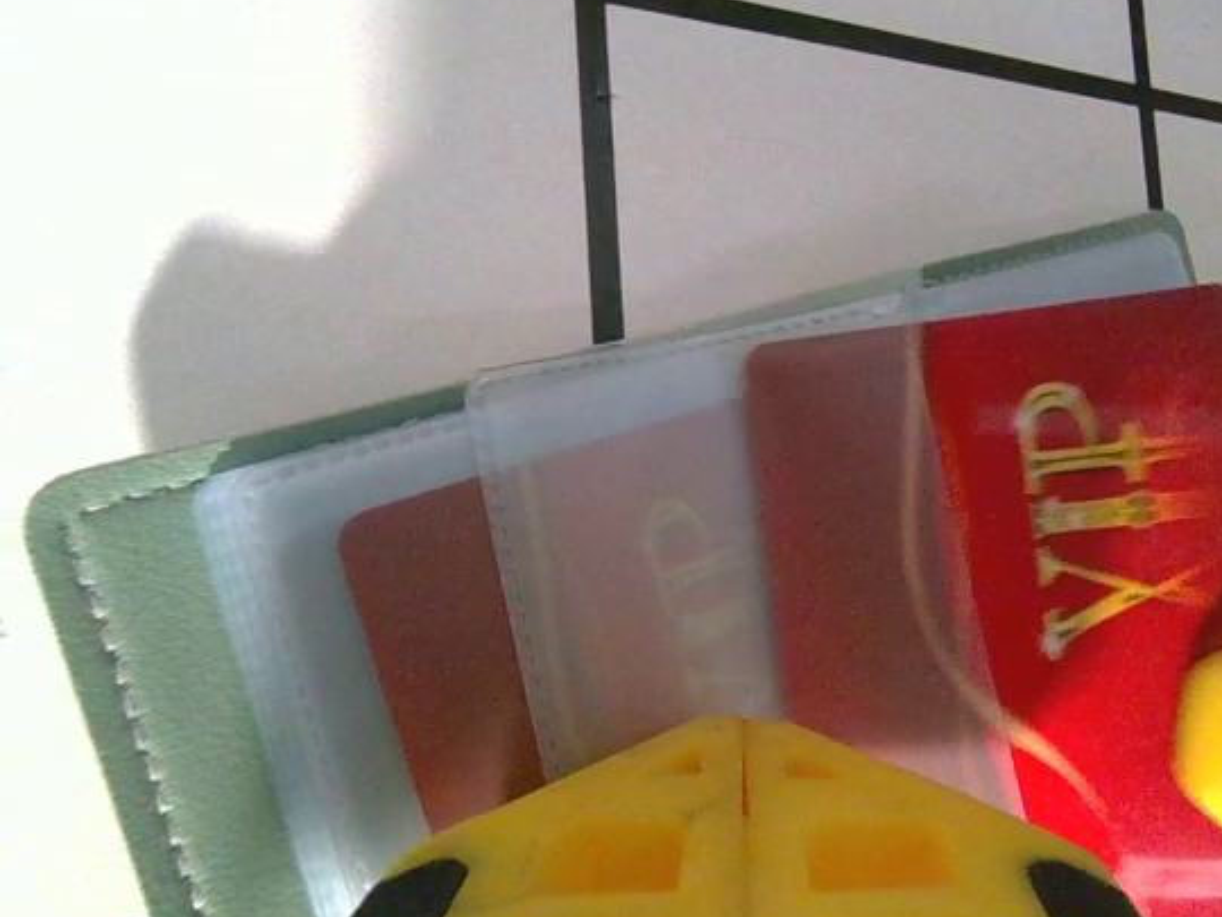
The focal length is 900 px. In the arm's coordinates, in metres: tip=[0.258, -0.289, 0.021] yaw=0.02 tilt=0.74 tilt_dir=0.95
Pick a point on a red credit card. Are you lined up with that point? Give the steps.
Red credit card: pixel (1109, 503)
Where the gripper would land if lowered vertically: (680, 741)
Offset right in the picture ≈ 0.035 m
Offset up in the picture ≈ 0.027 m
Picture right, in the arm's axes = (cos(yaw), sin(yaw)) = (cos(0.02), sin(0.02)) = (1.000, 0.020)
Picture up, in the arm's axes = (-sin(yaw), cos(yaw)) = (-0.020, 1.000)
Move = offset right × picture right + offset up × picture up = 0.035 × (1.000, 0.020) + 0.027 × (-0.020, 1.000) = (0.034, 0.028) m
New position = tip + move = (0.258, -0.289) + (0.034, 0.028) = (0.292, -0.261) m
Distance to move = √(0.034² + 0.028²) = 0.044 m
Lined up (within 0.02 m)? 0.044 ≥ 0.02, so no
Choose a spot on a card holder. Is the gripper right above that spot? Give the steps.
Card holder: pixel (114, 639)
Where the gripper would land if lowered vertically: (680, 741)
Offset right in the picture ≈ -0.057 m
Offset up in the picture ≈ 0.015 m
Picture right, in the arm's axes = (cos(yaw), sin(yaw)) = (cos(0.02), sin(0.02)) = (1.000, 0.020)
Picture up, in the arm's axes = (-sin(yaw), cos(yaw)) = (-0.020, 1.000)
Move = offset right × picture right + offset up × picture up = -0.057 × (1.000, 0.020) + 0.015 × (-0.020, 1.000) = (-0.057, 0.014) m
New position = tip + move = (0.258, -0.289) + (-0.057, 0.014) = (0.201, -0.275) m
Distance to move = √((-0.057)² + 0.014²) = 0.059 m
Lined up (within 0.02 m)? 0.059 ≥ 0.02, so no
